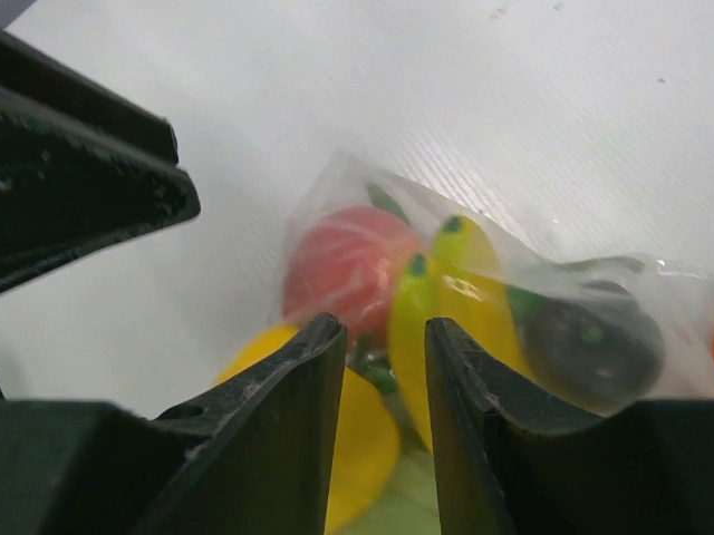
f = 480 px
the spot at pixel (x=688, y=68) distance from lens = 25.6 centimeters.
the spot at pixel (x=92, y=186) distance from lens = 12.6 centimeters.
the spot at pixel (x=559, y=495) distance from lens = 4.6 centimeters.
